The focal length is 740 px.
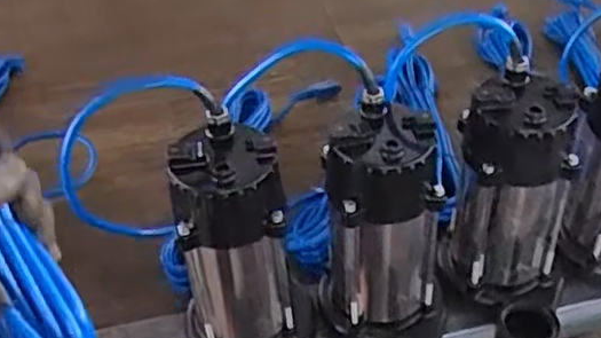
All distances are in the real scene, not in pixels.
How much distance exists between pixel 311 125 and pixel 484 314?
36.1cm

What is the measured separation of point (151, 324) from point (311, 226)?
19.6cm

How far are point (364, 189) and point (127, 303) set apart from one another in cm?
32.0

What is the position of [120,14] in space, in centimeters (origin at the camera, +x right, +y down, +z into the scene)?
(-31.5, -27.1, 130.3)

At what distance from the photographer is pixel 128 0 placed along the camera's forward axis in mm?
1320

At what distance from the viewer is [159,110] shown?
1.009 meters

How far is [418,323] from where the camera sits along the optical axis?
0.710m

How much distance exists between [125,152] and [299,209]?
0.848ft

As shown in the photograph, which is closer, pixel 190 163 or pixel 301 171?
pixel 190 163

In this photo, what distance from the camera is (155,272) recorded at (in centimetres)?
78.8

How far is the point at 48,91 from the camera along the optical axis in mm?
1058

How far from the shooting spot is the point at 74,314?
0.445m

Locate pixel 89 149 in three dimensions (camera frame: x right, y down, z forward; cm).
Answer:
(-25.2, -2.4, 89.6)

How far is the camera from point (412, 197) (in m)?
0.591

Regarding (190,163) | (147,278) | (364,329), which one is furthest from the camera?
(147,278)

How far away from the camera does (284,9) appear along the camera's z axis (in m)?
1.293

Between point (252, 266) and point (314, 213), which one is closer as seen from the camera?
point (252, 266)

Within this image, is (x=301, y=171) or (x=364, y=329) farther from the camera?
(x=301, y=171)

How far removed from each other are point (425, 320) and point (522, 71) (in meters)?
0.250

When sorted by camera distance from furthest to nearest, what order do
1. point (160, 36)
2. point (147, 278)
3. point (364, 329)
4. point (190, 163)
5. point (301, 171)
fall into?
point (160, 36), point (301, 171), point (147, 278), point (364, 329), point (190, 163)

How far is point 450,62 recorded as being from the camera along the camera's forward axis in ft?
3.632

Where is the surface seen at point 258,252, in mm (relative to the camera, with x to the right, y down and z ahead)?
(-35, 69, 616)

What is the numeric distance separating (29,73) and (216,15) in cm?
35.6
